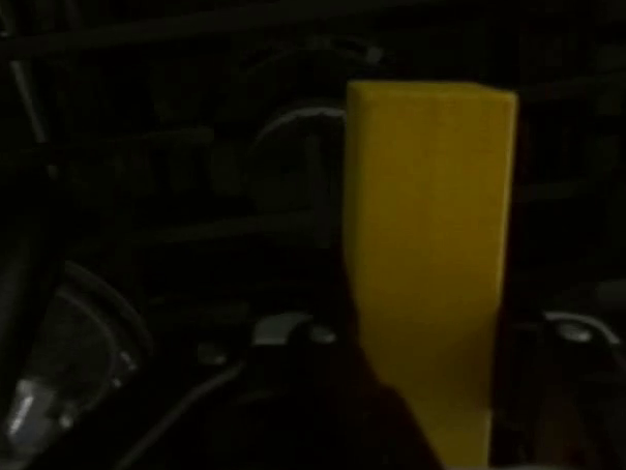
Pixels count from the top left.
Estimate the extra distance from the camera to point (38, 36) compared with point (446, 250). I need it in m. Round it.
0.17 m
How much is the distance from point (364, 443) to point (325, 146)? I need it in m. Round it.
0.29 m
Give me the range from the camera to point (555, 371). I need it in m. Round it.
0.12 m
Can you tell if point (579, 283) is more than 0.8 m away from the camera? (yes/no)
No
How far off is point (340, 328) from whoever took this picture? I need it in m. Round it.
0.13 m
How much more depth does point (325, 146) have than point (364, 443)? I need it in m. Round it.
0.28 m
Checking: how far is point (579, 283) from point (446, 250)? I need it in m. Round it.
0.30 m
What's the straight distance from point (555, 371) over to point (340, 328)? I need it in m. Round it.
0.03 m
